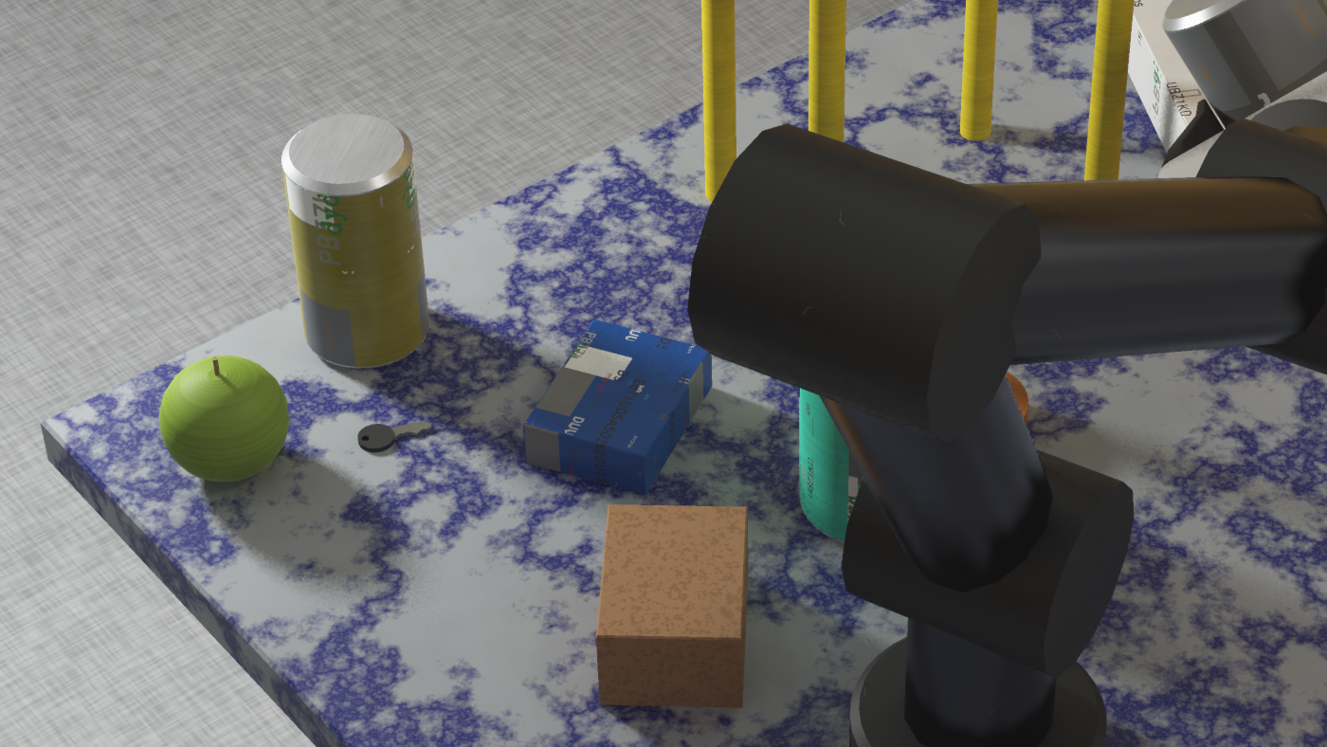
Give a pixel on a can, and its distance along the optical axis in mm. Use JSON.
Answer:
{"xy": [356, 240], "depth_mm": 1577}

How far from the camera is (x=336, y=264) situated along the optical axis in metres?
1.588

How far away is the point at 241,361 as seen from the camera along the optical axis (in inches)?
61.43

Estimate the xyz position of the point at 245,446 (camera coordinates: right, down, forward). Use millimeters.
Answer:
(-205, 36, 1542)

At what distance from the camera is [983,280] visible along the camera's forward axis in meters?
1.072

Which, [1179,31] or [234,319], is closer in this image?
[1179,31]

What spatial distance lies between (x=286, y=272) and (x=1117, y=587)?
1453 millimetres

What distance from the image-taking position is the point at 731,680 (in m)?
1.440

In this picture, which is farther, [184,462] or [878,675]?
[184,462]

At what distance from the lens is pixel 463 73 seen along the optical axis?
3.057m

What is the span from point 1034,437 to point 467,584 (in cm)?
29.8

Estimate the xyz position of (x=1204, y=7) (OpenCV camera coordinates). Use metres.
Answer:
(0.253, -0.171, 1.470)

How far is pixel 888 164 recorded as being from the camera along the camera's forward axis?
1096mm

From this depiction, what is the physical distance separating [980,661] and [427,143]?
1712 mm

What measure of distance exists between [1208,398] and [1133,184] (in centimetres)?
44.8

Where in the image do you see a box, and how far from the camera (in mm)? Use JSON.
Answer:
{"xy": [673, 606], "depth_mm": 1439}

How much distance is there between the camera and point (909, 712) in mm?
1389

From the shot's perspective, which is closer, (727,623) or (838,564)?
(727,623)

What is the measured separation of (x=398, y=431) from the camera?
1.598 meters
